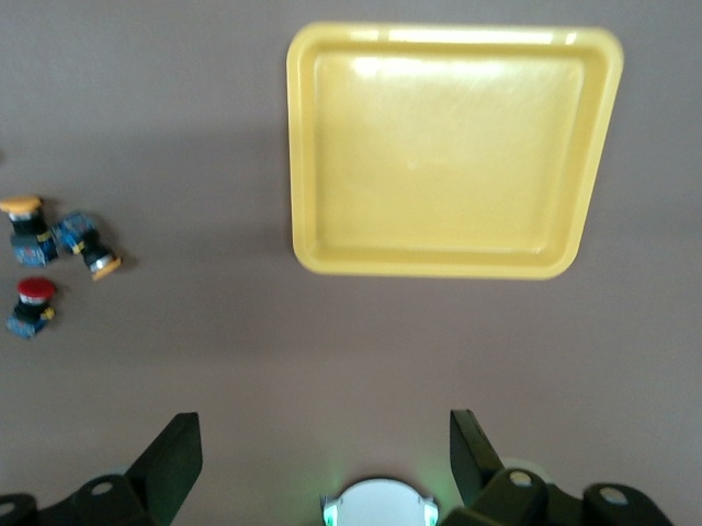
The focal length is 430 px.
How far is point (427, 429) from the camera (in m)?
0.635
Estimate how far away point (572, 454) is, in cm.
64.8
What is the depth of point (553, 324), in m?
0.559
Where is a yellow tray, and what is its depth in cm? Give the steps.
Position in the image: (446, 143)
Opposite edges: (291, 148), (601, 154)
Size in pixels = √((601 - 291)² + (154 - 148)²) = 310 px
Real size ≈ 33.2 cm
Depth = focal length · real size / size in pixels = 430 · 33.2 / 310 = 46.1 cm
